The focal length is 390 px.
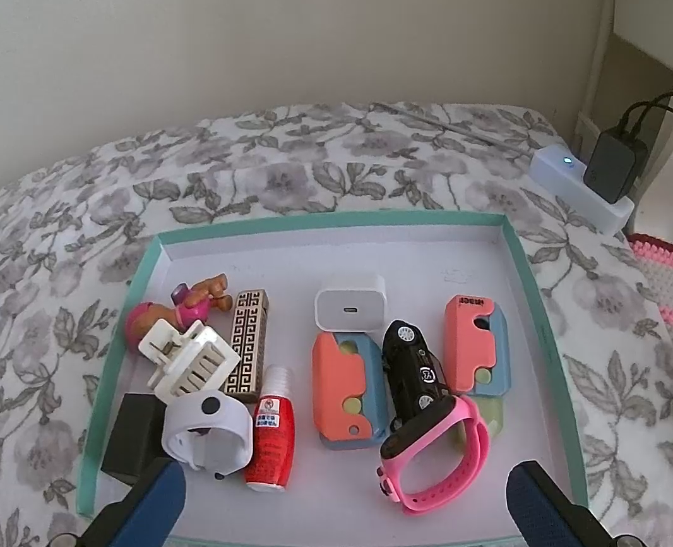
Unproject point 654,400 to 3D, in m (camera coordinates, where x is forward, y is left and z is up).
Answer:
(0.198, -0.228, -0.077)

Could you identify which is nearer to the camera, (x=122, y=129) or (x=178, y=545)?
(x=178, y=545)

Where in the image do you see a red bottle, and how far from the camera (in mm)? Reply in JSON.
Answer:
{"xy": [273, 434], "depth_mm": 191}

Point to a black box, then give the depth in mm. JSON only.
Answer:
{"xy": [131, 437], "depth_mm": 175}

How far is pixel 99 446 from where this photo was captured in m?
0.194

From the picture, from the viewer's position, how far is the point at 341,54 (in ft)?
1.597

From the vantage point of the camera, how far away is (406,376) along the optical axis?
200 mm

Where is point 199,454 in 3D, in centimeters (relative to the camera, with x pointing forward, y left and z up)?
(19.0, 7.7, -9.8)

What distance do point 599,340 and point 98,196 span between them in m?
0.543

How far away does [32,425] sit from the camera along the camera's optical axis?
224 mm

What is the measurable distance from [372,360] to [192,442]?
11.2 centimetres

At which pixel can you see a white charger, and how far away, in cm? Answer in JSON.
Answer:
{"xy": [349, 307], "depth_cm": 22.4}

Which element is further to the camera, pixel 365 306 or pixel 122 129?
pixel 122 129

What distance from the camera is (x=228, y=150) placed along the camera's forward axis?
0.441m

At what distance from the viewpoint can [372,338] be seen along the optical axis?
0.247 metres

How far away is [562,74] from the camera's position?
46.4cm

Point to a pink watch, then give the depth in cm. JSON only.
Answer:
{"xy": [437, 453], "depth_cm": 19.5}

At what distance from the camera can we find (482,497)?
17.5 cm

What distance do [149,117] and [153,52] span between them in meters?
0.112

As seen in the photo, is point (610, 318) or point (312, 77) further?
point (312, 77)

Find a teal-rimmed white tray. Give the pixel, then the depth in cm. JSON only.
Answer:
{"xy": [548, 339], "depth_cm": 21.3}

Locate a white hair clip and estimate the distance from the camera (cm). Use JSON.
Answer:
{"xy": [191, 361], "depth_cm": 19.4}

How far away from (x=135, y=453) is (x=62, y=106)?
0.639 metres
